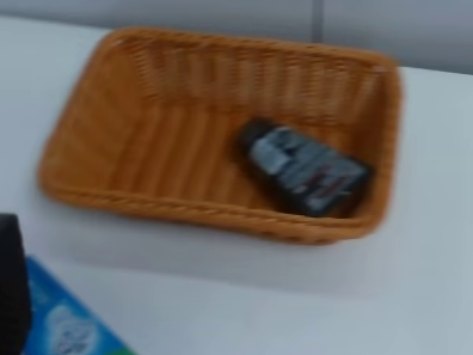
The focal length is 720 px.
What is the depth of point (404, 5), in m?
0.75
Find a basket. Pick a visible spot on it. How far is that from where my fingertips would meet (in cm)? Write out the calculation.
Where the fingertips would meet: at (331, 270), depth ≈ 12.0 cm
Basket: at (103, 141), depth ≈ 67.5 cm
Ahead = object depth − fingertip depth = 67.5 − 12.0 = 55.5 cm
Right of the fingertips ≈ -19.1 cm
Down from the fingertips ≈ 2.1 cm
Distance = √(ahead² + right² + down²) = √(55.5² + (-19.1)² + 2.1²) = 58.7 cm
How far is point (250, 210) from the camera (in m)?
0.57
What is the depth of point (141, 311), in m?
0.61
